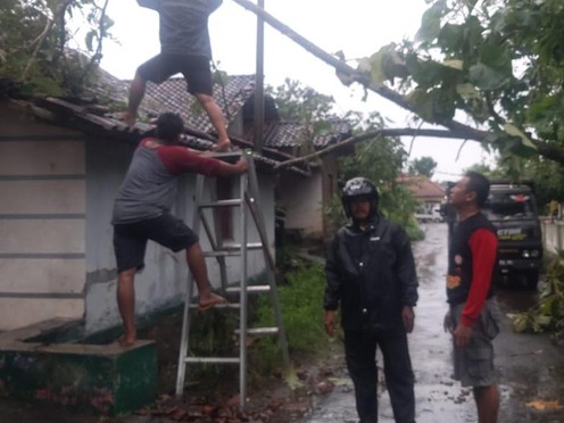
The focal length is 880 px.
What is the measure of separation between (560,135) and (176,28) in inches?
120

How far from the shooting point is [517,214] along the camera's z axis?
19.2 m

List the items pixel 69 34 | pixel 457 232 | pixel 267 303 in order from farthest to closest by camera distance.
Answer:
pixel 267 303 > pixel 69 34 > pixel 457 232

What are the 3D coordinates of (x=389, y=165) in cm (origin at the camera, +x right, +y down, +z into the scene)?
(308, -132, 2501)

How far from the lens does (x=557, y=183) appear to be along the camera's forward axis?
16858 millimetres

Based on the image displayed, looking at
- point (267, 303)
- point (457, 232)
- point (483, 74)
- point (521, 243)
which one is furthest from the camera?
point (521, 243)

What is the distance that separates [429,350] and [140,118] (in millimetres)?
4611

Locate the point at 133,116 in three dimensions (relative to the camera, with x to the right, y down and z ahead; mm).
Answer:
(-1268, -813, 7535)

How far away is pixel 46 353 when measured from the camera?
22.5 ft

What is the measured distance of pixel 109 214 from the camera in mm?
8954

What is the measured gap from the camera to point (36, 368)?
6889 millimetres

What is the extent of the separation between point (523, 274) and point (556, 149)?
14533 millimetres

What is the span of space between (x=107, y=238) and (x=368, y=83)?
4.07m

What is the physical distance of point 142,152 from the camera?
7121mm

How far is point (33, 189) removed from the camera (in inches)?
335

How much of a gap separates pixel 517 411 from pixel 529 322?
5077mm

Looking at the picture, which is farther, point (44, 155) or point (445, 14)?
point (44, 155)

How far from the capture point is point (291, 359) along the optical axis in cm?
951

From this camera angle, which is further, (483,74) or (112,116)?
(112,116)

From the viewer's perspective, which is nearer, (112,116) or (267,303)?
(112,116)

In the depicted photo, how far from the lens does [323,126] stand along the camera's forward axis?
21.8ft

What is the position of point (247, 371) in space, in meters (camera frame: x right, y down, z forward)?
(-0.31, 1.43, 7.93)

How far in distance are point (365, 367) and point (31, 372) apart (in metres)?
2.59
